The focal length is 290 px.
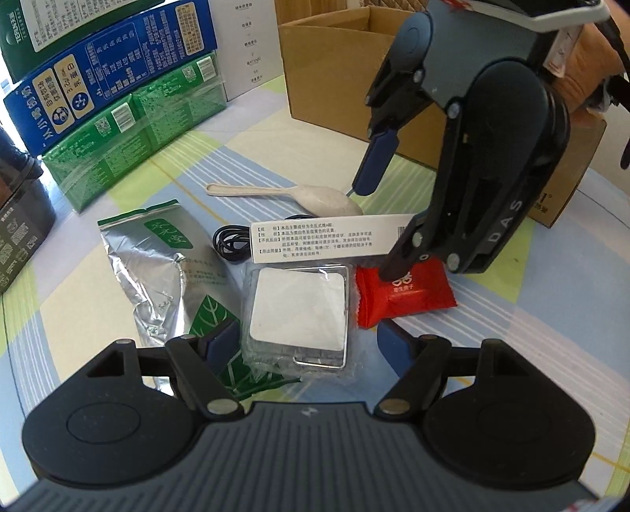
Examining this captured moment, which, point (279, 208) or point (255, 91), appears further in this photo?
point (255, 91)

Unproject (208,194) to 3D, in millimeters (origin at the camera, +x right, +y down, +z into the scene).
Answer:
(-102, -60, 272)

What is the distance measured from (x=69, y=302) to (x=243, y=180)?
0.21 m

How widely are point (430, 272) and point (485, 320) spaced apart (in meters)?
0.06

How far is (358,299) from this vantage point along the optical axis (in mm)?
187

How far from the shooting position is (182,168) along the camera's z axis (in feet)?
0.99

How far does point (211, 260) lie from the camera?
0.20 m

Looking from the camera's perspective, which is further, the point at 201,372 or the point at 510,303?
the point at 510,303

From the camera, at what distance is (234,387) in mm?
151

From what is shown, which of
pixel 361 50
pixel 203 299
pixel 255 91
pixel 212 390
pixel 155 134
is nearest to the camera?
pixel 212 390

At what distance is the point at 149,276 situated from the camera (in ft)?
0.57

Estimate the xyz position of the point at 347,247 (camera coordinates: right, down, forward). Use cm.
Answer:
(2.1, -0.5, 18.2)

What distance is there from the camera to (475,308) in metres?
0.19

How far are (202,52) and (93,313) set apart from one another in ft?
1.09

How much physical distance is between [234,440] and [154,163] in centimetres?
35.7

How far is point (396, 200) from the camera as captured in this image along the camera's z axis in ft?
0.84

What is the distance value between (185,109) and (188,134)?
1.43 inches

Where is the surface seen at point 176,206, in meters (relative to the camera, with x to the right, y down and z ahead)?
(-0.121, -0.044, 0.240)

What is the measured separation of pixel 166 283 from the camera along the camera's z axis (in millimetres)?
167

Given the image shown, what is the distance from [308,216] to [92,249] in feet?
0.74

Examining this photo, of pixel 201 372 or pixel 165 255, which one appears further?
pixel 165 255

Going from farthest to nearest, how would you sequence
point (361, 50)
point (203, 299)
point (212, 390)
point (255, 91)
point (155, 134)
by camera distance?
point (255, 91), point (155, 134), point (361, 50), point (203, 299), point (212, 390)

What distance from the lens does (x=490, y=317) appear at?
0.603 feet
